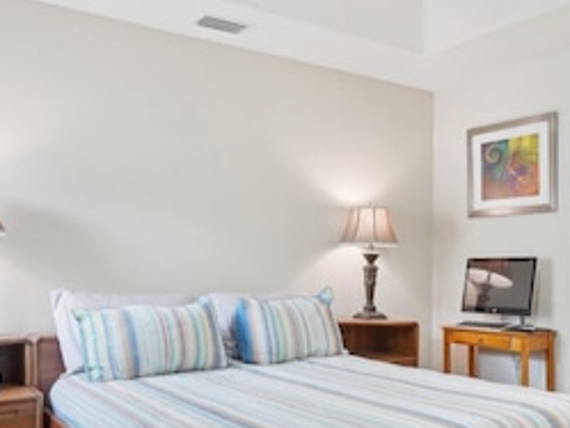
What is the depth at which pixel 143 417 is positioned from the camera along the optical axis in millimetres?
2407

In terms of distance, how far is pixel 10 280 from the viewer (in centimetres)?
363

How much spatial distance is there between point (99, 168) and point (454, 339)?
2337 millimetres

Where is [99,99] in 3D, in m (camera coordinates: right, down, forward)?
(-0.94, -0.58, 3.91)

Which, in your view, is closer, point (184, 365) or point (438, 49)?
point (184, 365)

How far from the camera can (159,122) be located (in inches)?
160

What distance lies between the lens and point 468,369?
459 cm

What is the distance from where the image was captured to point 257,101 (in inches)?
173

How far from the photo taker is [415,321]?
4.59m

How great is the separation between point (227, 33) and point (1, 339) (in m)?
2.01

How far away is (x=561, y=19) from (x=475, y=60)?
0.84m

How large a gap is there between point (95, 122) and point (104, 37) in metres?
0.46

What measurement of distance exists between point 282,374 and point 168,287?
1119 mm

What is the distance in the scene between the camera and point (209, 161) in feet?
13.8

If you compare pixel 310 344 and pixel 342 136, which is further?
pixel 342 136

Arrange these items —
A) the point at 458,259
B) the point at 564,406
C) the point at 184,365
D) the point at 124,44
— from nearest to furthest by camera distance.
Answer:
the point at 564,406 → the point at 184,365 → the point at 124,44 → the point at 458,259

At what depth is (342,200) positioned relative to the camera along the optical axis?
4.68 meters

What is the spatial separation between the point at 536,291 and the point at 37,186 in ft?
9.49

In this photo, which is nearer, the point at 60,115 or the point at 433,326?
the point at 60,115

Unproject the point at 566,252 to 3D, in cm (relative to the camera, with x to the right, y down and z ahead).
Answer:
(171, 24, 405)

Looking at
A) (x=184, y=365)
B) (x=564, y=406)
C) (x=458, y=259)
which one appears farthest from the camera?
(x=458, y=259)

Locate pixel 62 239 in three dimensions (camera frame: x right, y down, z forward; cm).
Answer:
(-110, 14, 377)

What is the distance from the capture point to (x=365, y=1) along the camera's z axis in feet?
13.0
